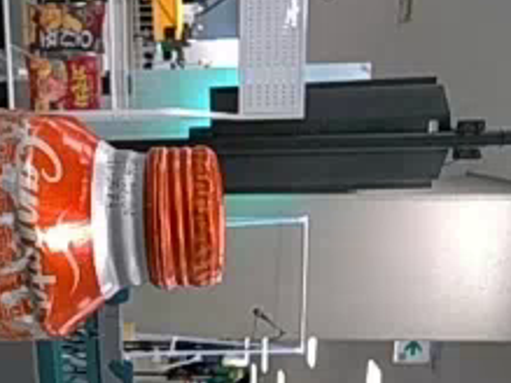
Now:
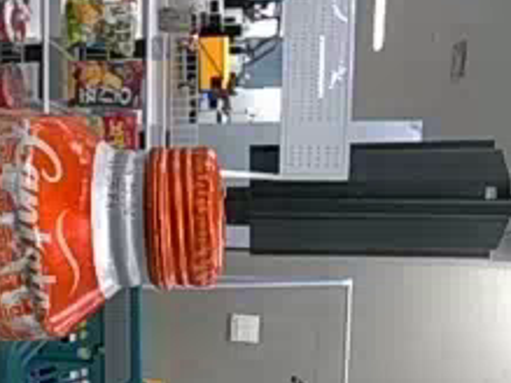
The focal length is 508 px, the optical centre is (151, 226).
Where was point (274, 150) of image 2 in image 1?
[233, 91]
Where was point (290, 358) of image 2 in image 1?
[252, 292]
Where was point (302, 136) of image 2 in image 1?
[259, 77]
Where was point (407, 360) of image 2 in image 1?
[357, 290]
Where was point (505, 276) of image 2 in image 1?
[444, 208]
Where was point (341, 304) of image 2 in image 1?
[298, 240]
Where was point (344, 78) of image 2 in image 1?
[298, 23]
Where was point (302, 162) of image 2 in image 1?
[260, 102]
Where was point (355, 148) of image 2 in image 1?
[309, 87]
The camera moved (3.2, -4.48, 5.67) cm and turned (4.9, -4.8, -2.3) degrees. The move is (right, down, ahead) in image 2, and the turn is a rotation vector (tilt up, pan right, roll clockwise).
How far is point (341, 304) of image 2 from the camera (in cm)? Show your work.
In image 1: (298, 240)
Lens distortion: small
Corrected for the turn = (298, 240) rotated by (-4.9, 4.8, 2.3) degrees = (345, 292)
Parallax in y = 292 - 304 = -12 px
Pixels from centre = 292 - 226 = 66 px
Depth = (focal length * move down - pixels from centre * move ahead) / parallax = (508 * (-4.48) - 66 * 5.67) / (-12) = (-2275.84 - 374.22) / (-12) = -2650.06 / (-12) = 220.8 cm
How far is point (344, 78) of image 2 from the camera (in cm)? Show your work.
In image 1: (298, 23)
Lens distortion: small
Corrected for the turn = (298, 23) rotated by (-4.9, 4.8, 2.3) degrees = (347, 74)
Parallax in y = 74 - 78 = -4 px, too small to triangulate
Estimated depth ≈ 141.0 cm
